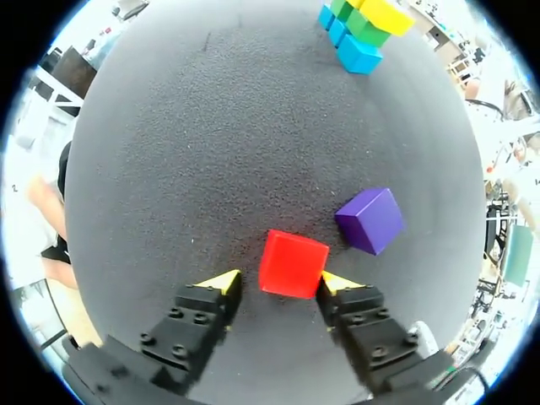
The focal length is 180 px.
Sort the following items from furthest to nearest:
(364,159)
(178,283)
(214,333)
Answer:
1. (364,159)
2. (178,283)
3. (214,333)

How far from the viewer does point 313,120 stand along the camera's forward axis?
0.391 ft

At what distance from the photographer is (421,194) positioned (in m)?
0.13

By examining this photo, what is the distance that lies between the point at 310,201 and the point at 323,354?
14.0 cm

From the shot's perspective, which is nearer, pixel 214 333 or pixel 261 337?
pixel 214 333

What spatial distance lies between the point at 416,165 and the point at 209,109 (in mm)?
190

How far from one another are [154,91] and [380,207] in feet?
0.64

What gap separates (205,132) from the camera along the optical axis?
4.28 inches

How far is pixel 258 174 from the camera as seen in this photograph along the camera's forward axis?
11.3 centimetres

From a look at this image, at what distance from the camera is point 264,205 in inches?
4.45

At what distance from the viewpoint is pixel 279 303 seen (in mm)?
113

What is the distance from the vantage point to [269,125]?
11.5 centimetres

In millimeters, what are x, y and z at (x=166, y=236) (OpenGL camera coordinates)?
(-77, -21, -104)

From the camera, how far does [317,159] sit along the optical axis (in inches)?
4.67

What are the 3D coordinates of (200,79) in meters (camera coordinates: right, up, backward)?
(-0.064, 0.104, -0.108)

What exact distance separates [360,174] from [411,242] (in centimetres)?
8.5

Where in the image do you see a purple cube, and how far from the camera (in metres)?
(370, 219), 0.092 metres

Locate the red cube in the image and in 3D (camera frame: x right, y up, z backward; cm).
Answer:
(293, 264), at (0.8, -3.1, -9.0)

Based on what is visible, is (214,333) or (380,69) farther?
(380,69)
